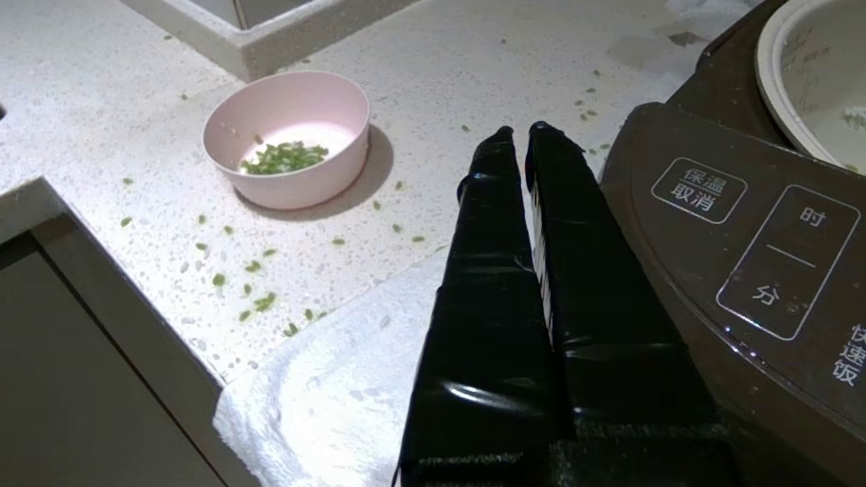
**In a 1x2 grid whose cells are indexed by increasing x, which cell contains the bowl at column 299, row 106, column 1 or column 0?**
Column 0.

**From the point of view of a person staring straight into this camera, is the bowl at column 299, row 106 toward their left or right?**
Right.

